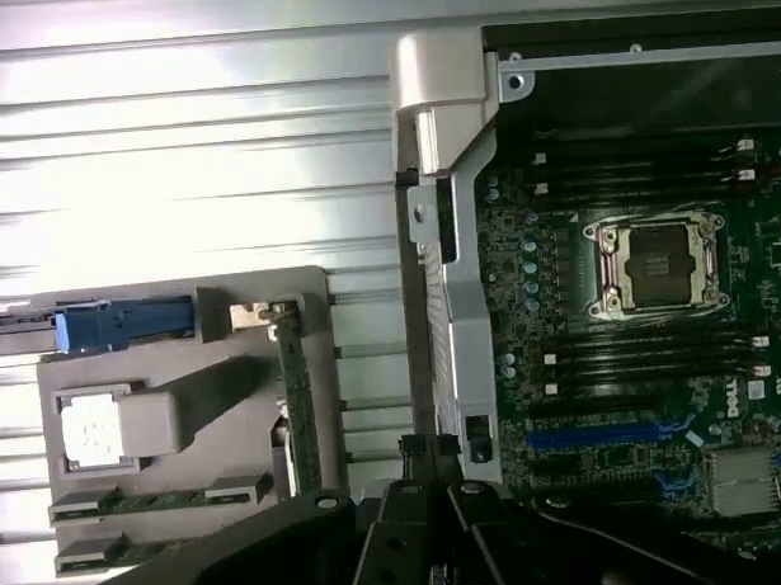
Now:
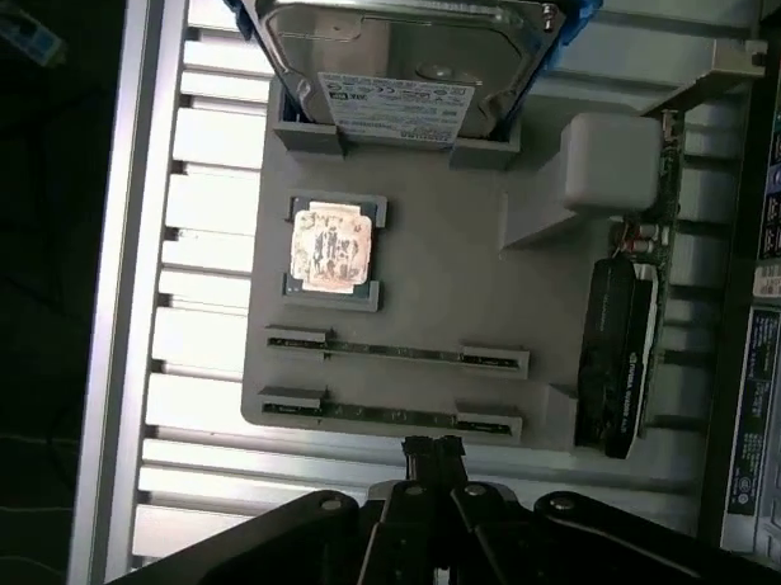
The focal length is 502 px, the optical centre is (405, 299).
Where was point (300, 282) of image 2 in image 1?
[77, 462]
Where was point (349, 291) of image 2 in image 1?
[116, 461]
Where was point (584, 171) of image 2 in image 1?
[125, 440]
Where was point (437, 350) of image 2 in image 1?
[199, 490]
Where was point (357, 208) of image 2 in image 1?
[109, 396]
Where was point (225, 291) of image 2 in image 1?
[32, 471]
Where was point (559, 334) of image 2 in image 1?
hidden
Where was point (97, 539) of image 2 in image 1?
out of view
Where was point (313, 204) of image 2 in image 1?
[74, 400]
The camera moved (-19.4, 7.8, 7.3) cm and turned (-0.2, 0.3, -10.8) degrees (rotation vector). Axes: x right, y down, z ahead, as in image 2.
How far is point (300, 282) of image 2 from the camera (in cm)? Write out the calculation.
Same point in image 1: (77, 462)
Lens distortion: small
Without the rotation = (77, 462) rotated by (0.2, -0.3, 10.8) degrees = (49, 396)
Disparity in x = 49 − 300 = -251 px
Pixels from centre = 49 − 405 = -356 px
Depth = (focal length × move right − pixels from centre × move ahead) ÷ disparity = (502 × (-19.4) − (-356) × 7.3) ÷ (-251) = (-9738.8 − (-2598.8)) ÷ (-251) = -7140 ÷ (-251) = 28.4 cm
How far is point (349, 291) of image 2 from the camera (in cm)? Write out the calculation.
Same point in image 1: (116, 461)
Lens distortion: small
Without the rotation = (116, 461) rotated by (0.2, -0.3, 10.8) degrees = (88, 402)
Disparity in x = 88 − 349 = -261 px
Pixels from centre = 88 − 405 = -317 px
Depth = (focal length × move right − pixels from centre × move ahead) ÷ disparity = (502 × (-19.4) − (-317) × 7.3) ÷ (-261) = (-9738.8 − (-2314.1)) ÷ (-261) = -7424.7 ÷ (-261) = 28.4 cm
